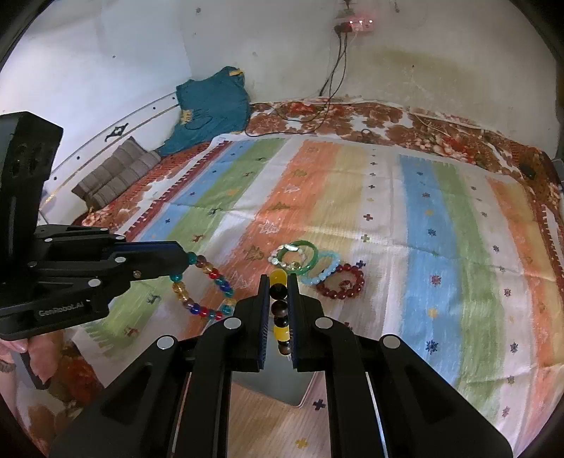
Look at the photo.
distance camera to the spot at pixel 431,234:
35.9 centimetres
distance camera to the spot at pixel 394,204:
43.1 centimetres
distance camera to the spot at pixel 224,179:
59.5 centimetres
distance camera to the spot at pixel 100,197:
59.8 centimetres
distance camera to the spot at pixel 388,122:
70.6 centimetres
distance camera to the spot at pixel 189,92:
95.1 centimetres
